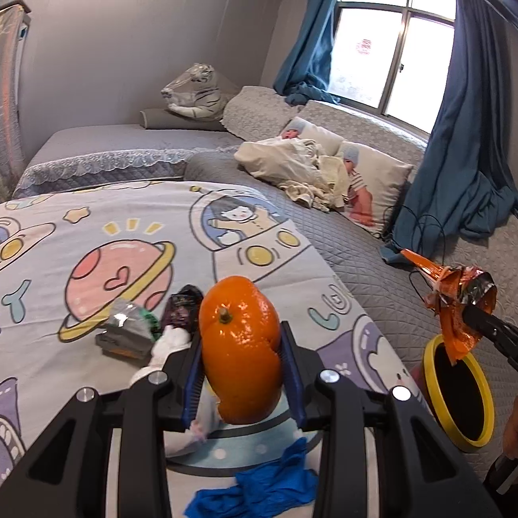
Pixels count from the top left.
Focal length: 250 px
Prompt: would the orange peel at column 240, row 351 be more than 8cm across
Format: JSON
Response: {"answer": false}

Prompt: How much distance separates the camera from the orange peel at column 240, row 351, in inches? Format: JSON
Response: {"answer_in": 3.6}

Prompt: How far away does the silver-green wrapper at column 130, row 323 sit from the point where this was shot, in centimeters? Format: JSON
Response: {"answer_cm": 20.6}

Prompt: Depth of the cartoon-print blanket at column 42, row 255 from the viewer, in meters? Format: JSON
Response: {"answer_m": 0.280}

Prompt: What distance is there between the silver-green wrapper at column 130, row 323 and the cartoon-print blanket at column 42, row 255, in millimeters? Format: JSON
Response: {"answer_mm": 224}

